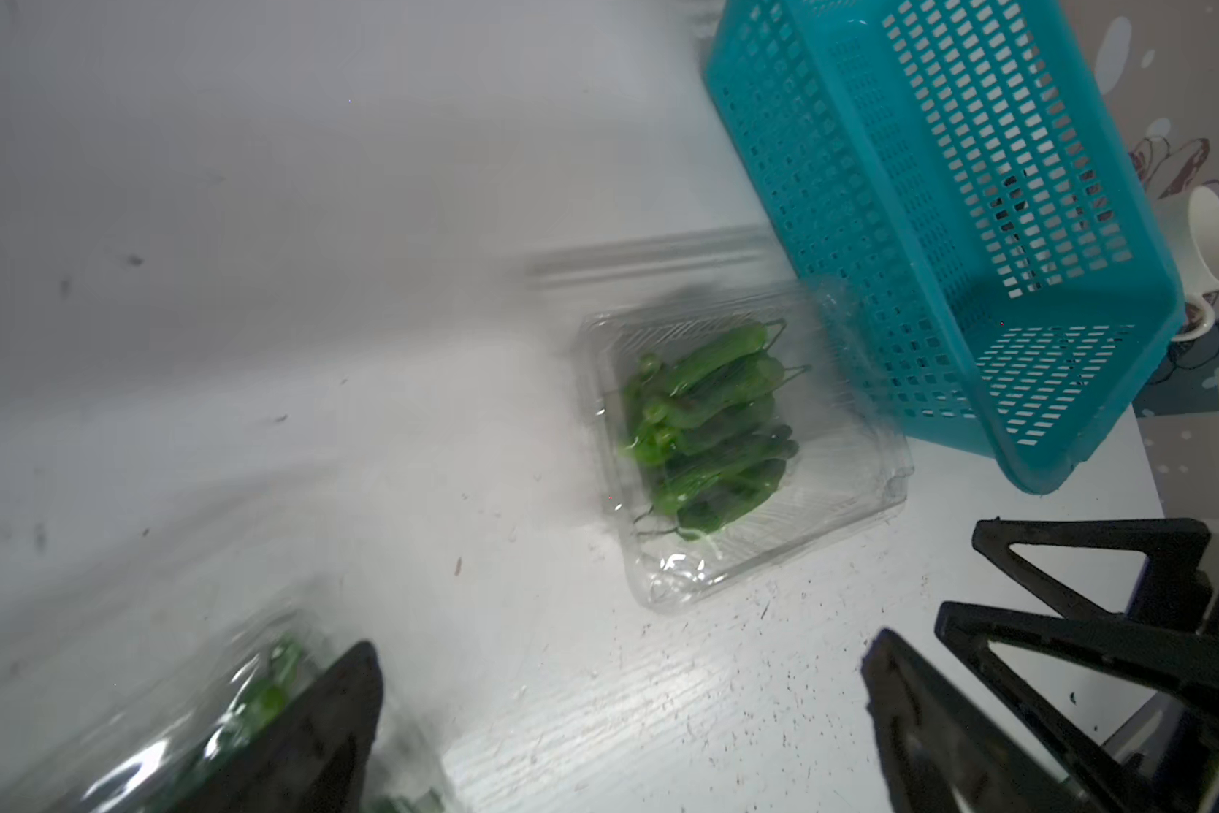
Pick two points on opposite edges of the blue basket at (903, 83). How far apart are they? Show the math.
Actual span ≈ 24.8 cm
Edges: (796, 269), (1111, 125)
Apparent span = √((1111 - 796)² + (269 - 125)²) = 346 px
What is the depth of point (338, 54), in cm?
25.9
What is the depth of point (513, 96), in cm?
29.4
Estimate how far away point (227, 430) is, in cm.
21.7
